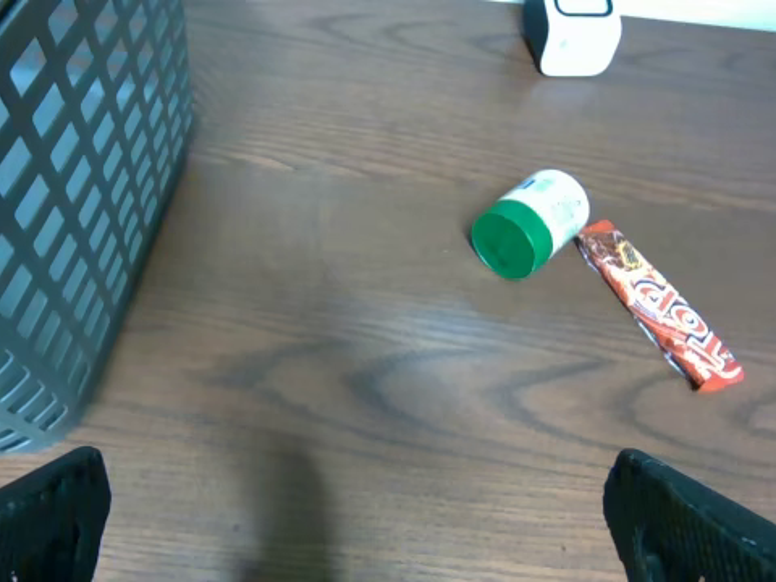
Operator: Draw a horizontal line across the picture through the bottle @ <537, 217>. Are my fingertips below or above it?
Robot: In the picture, the fingertips are below the bottle @ <537, 217>.
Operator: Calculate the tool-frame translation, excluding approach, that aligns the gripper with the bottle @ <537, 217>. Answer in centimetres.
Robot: The in-plane displacement from the gripper axis to the bottle @ <537, 217> amounts to 14.8 centimetres to the right and 5.8 centimetres down.
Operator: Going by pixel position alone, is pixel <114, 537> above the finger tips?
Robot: No.
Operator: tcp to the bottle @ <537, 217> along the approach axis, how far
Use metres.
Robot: Counting only the direction the gripper points, the bottle @ <537, 217> is ahead of the jaw tips by 0.333 metres.
